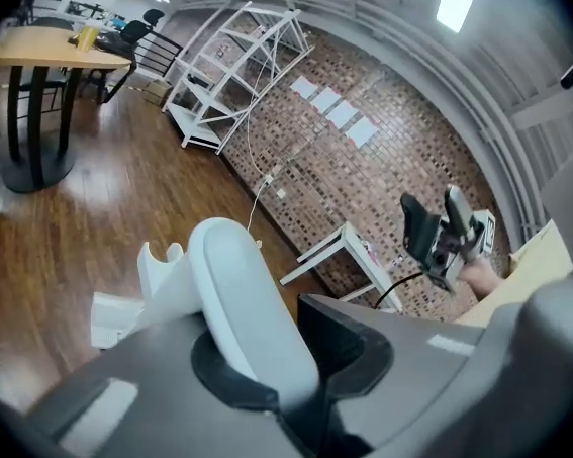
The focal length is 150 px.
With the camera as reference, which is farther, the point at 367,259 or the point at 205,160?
the point at 205,160

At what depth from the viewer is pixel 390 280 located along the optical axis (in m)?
1.376

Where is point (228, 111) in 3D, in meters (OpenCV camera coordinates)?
(-0.752, -1.517, 1.608)

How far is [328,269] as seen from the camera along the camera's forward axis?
1750 mm

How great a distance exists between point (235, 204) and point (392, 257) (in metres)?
1.800

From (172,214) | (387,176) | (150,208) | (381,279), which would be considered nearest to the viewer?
(150,208)

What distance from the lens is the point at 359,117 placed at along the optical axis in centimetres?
127.4

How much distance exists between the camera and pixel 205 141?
1.708 m

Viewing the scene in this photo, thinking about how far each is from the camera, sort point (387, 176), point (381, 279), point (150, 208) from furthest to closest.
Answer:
point (387, 176), point (381, 279), point (150, 208)

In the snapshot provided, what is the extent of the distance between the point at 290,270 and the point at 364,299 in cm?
99.7

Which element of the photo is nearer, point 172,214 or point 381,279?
point 172,214

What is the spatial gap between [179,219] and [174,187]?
342 millimetres

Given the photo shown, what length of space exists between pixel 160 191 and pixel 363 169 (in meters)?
1.830

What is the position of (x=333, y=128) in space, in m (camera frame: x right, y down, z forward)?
(0.504, -1.055, 1.394)

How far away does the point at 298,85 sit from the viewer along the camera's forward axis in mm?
1382

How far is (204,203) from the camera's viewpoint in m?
1.264

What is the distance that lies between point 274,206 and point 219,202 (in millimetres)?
653

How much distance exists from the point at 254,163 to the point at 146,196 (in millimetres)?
1273

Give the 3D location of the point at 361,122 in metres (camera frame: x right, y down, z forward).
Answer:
(0.773, -1.088, 1.280)

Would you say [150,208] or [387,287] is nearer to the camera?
[150,208]

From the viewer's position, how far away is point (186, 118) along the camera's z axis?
1535 mm

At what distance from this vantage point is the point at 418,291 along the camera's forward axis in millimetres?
1392

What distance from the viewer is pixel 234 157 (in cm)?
188.4
